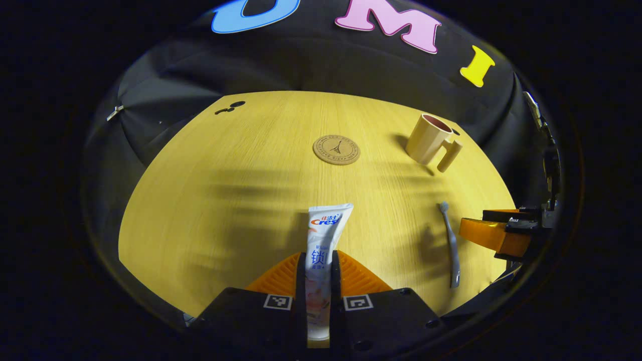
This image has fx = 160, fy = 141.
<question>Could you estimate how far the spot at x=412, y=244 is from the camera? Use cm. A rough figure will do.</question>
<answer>It's about 19 centimetres away.</answer>
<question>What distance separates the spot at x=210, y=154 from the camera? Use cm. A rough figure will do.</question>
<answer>Approximately 27 centimetres.</answer>
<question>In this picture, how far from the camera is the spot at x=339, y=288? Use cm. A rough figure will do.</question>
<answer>Approximately 8 centimetres.</answer>
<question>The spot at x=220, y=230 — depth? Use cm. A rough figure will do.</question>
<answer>Roughly 18 centimetres from the viewpoint.</answer>
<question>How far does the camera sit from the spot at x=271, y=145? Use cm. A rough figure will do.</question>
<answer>Somewhere near 30 centimetres.</answer>
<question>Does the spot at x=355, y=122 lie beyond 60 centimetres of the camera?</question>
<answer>nope</answer>
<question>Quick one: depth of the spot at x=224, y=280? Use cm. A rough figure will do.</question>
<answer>14 centimetres or so.</answer>
